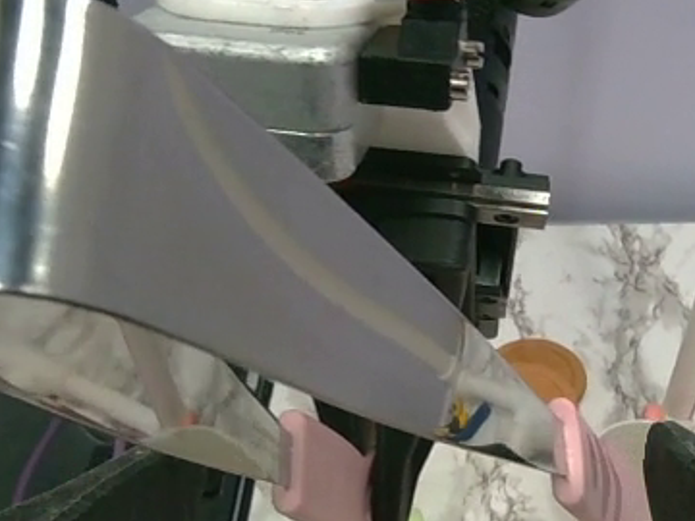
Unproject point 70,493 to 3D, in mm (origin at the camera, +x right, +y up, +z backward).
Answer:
(-39, -33, -109)

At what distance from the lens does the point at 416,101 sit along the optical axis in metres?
0.13

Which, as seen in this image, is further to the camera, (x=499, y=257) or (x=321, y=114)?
(x=499, y=257)

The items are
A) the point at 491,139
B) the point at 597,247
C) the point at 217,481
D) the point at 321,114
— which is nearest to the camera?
the point at 321,114

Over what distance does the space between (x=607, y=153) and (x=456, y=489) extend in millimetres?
419

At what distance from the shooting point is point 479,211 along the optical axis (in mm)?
186

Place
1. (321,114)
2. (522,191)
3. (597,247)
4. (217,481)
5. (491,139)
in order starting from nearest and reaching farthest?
(321,114) → (522,191) → (491,139) → (217,481) → (597,247)

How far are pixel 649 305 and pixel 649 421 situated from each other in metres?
0.25

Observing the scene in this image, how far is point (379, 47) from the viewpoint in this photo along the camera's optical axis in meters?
0.13

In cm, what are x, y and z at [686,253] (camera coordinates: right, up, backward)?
(35.1, 0.9, -75.2)

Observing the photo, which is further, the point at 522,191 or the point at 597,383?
the point at 597,383

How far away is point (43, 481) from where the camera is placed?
2.048 ft

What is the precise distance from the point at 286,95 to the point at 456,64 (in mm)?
29

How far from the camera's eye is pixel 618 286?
2.385 feet

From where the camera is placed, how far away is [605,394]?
2.052 feet

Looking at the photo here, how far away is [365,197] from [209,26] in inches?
2.46

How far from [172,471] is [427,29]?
89mm

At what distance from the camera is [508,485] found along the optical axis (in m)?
0.57

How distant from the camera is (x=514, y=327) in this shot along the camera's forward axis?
27.57 inches

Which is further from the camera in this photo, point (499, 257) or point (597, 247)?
point (597, 247)

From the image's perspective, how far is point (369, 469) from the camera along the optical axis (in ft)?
0.72

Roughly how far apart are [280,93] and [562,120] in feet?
2.30

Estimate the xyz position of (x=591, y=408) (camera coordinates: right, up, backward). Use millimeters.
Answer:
(207, -125, -616)
